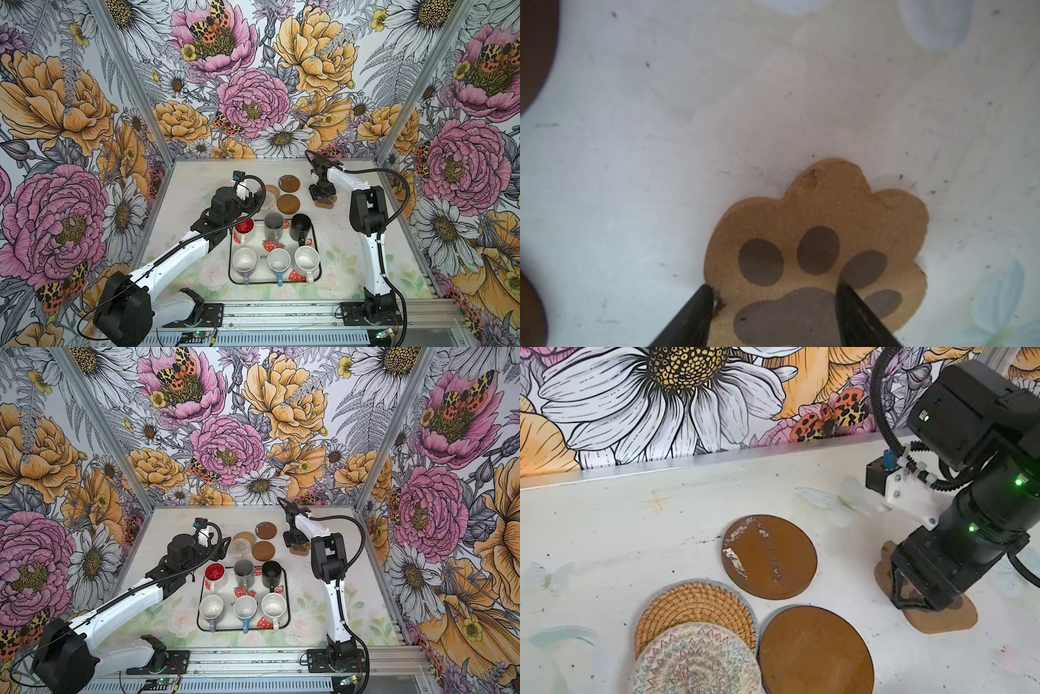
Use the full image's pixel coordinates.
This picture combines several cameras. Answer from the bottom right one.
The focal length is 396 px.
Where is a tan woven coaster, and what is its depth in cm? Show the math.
Position in the image: (694, 610)
Opposite edges: (639, 618), (751, 613)
Size in the image = √((751 - 639)² + (618 - 613)²) = 112 px
Physical size ≈ 10.5 cm
Depth = focal length · physical size / size in the image = 396 · 10.5 / 112 = 37.1 cm
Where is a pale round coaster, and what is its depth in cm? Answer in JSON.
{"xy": [694, 688], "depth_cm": 32.5}
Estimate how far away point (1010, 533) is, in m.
0.323
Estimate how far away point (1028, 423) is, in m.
0.280
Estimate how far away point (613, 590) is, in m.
0.392
